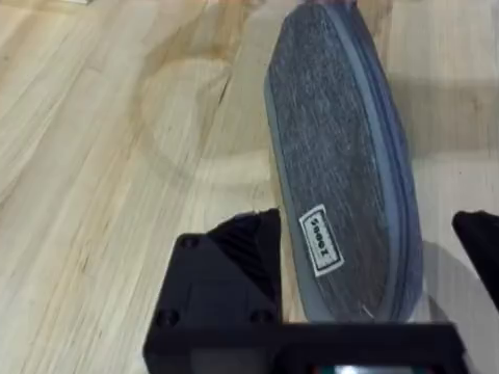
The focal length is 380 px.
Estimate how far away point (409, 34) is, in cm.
35.1
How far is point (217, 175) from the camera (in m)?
0.292
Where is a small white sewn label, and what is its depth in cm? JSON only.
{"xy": [327, 260], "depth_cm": 20.7}
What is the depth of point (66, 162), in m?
0.302
